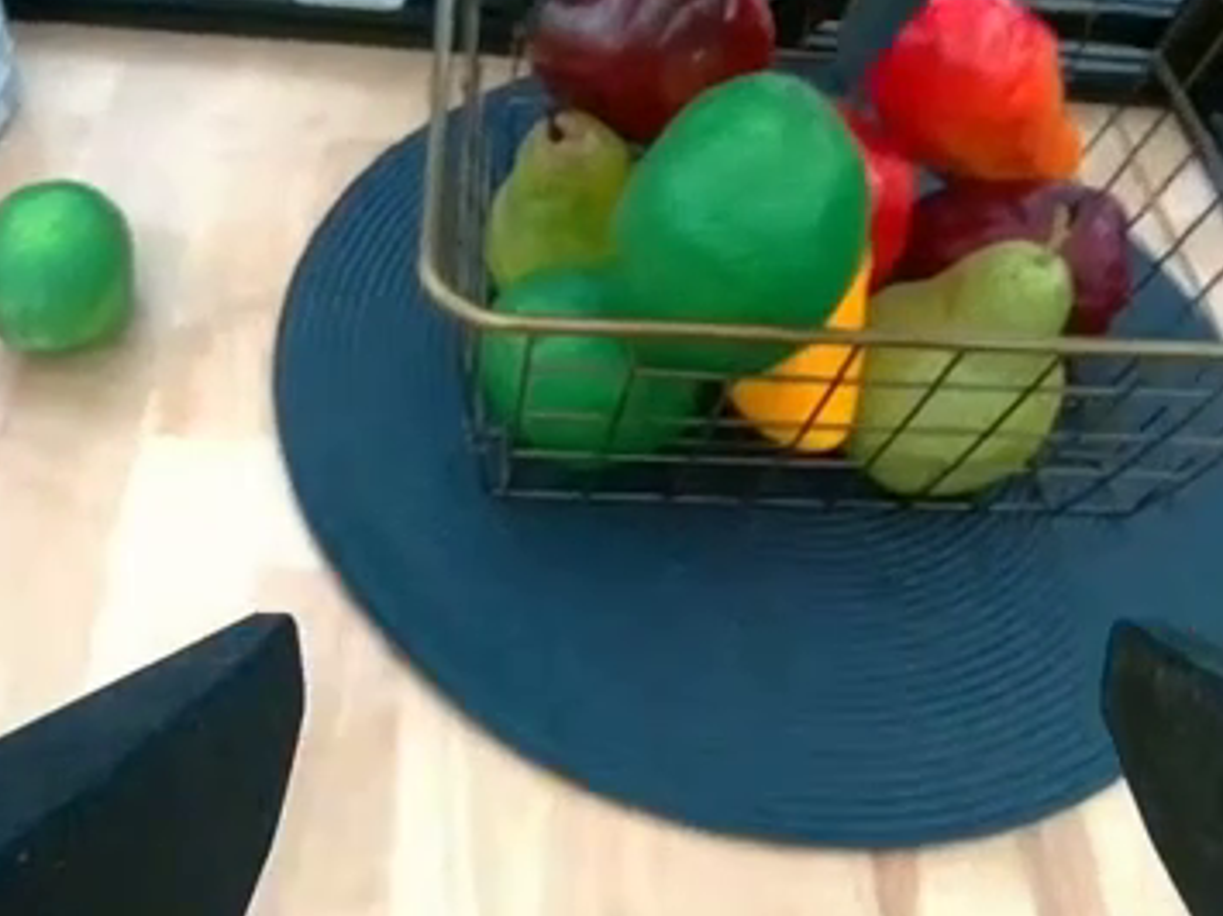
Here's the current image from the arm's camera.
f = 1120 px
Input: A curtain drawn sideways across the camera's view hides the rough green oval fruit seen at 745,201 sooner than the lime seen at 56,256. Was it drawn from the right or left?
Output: right
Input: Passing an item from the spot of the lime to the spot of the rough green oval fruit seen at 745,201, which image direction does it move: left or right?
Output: right
